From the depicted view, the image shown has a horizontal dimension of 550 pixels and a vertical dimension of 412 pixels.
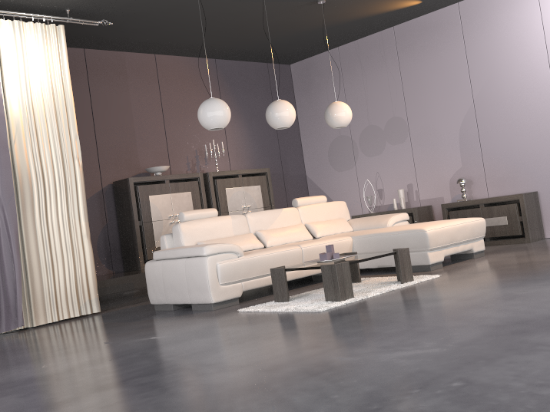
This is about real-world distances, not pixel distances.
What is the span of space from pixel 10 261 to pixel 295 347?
136 inches

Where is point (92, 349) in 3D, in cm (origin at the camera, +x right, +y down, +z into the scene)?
(-117, 92, 444)

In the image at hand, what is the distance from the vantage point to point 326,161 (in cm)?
1014

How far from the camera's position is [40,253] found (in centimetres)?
630

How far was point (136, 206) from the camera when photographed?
26.0ft

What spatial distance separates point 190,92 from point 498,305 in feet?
20.2

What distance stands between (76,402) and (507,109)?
6.48m

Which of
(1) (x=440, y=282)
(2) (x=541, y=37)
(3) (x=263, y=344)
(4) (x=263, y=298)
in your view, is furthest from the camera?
(2) (x=541, y=37)

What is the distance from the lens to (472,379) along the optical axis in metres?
2.44

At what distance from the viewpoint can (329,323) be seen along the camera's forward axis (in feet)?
13.4

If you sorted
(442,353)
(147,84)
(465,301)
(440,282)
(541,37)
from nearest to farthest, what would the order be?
1. (442,353)
2. (465,301)
3. (440,282)
4. (541,37)
5. (147,84)

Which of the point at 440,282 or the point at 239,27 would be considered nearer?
the point at 440,282

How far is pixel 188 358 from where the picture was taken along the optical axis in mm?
3634

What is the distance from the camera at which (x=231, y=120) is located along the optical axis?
31.4ft

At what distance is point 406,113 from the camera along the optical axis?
9037 millimetres

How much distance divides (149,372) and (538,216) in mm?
5645

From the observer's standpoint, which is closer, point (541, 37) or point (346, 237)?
point (346, 237)

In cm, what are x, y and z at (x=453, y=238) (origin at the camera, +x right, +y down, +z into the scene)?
(168, 30, 637)

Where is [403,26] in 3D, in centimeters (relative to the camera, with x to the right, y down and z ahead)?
(171, -238, 893)

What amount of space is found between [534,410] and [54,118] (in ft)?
18.1

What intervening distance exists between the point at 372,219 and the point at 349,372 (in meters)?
4.71

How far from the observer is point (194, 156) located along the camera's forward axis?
906 centimetres

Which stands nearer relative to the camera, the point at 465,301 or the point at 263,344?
the point at 263,344
